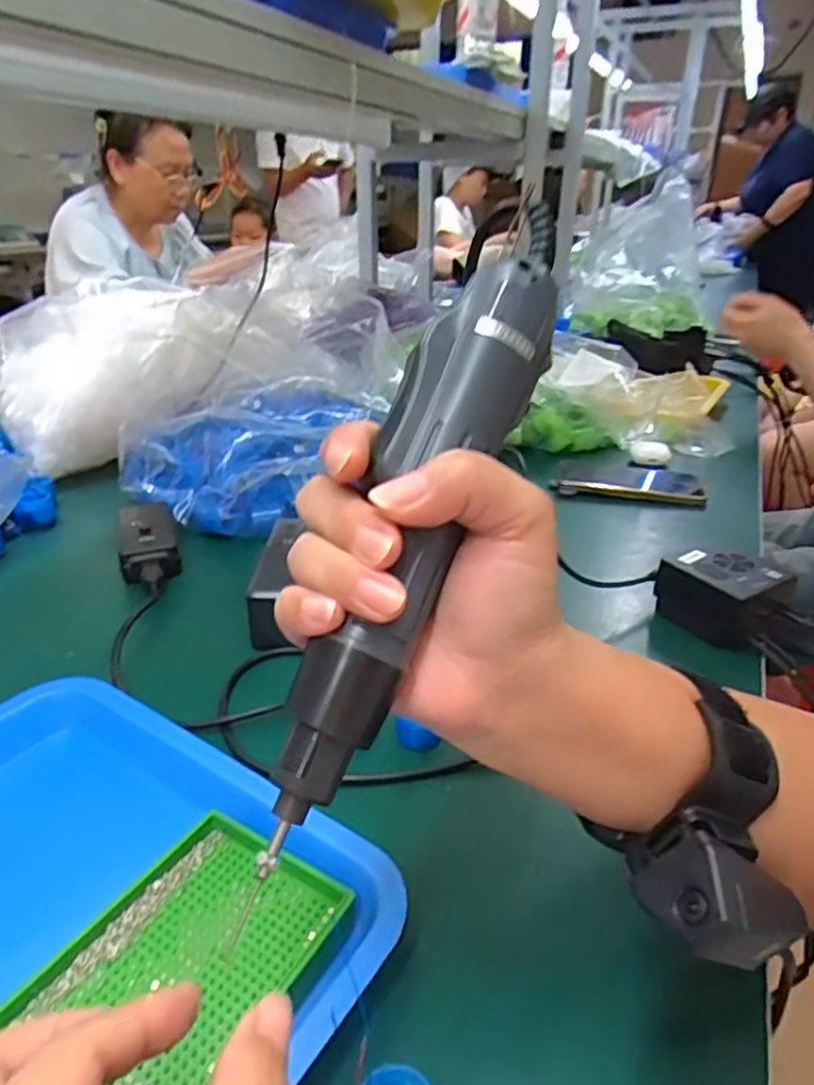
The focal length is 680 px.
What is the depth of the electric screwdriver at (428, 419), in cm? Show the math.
Edge pixels: (555, 226), (259, 879)
Real size across the view ≈ 23.9 cm
Size in the image = sqrt((555 - 259)^2 + (879 - 226)^2) = 717 px
Distance from the camera = focal length * real size / size in the image = 680 * 23.9 / 717 = 22.7 cm
